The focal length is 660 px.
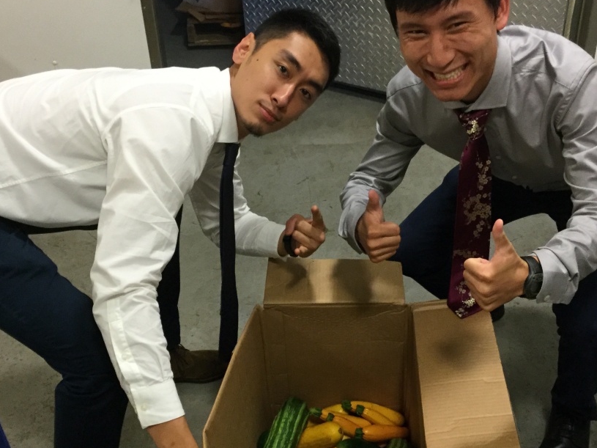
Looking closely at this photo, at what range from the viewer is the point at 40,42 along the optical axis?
2655 millimetres

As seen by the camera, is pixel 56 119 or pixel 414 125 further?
pixel 414 125

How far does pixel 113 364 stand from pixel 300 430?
0.54 m

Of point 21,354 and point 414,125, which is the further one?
point 21,354

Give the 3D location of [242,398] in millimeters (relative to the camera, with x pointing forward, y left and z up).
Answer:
(1275, 108, -340)

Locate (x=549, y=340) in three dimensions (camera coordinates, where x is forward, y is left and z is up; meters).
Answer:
(1.92, -0.75, -0.35)

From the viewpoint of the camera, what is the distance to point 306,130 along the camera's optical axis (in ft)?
10.3

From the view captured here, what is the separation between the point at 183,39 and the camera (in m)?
4.04

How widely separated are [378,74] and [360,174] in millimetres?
1853

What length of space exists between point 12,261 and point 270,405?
648mm

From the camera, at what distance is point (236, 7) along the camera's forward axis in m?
4.00

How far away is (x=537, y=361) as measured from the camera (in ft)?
6.08

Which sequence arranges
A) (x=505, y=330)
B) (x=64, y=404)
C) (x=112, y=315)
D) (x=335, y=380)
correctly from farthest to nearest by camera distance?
(x=505, y=330) > (x=335, y=380) > (x=64, y=404) > (x=112, y=315)

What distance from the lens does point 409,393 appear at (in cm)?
142

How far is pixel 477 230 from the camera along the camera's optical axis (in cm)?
141

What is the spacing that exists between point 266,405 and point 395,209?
1.23 m

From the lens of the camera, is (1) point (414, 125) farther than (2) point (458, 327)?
Yes

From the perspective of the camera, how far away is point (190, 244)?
244cm

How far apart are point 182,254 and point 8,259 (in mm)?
1159

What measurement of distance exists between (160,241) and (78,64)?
187cm

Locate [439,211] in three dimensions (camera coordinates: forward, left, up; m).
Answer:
(1.67, -0.36, 0.03)

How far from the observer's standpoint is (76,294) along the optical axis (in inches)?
50.1

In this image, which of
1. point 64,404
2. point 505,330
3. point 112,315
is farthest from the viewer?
point 505,330
